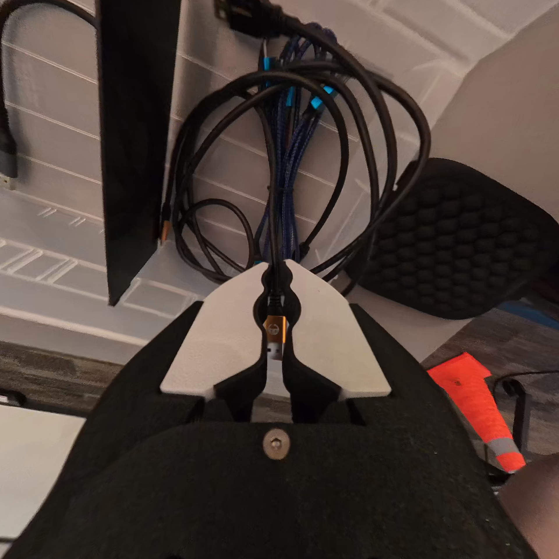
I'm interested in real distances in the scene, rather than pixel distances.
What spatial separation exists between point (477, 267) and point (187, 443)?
0.875 ft

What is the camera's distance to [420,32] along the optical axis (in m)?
0.10

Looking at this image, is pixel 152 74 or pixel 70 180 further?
pixel 70 180

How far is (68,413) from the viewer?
201.1cm

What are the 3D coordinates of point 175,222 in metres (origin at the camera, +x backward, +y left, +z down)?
(-0.191, 0.084, -0.046)

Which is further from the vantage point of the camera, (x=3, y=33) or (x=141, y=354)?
(x=3, y=33)

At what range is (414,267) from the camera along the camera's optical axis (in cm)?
21.8

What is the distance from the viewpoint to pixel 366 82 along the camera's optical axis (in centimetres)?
11.4

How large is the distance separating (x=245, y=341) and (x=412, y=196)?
0.17m

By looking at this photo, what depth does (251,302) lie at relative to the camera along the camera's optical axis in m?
0.09

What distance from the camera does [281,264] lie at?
0.13m

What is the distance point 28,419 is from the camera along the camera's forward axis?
6.177 feet

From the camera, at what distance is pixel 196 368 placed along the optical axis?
69mm

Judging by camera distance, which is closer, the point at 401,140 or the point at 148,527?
the point at 148,527

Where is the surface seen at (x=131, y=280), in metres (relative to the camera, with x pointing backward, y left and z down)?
(-0.181, 0.114, 0.001)

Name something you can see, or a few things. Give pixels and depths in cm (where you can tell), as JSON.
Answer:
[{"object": "black divider", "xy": [136, 136], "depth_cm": 12.8}, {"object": "short grey-tipped cable", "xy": [7, 151]}, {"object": "clear plastic bin", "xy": [54, 127]}, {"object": "gold plug", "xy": [274, 329], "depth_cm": 13.3}]

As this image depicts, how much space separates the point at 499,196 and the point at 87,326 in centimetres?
30.9

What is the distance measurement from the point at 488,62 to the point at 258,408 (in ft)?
7.01
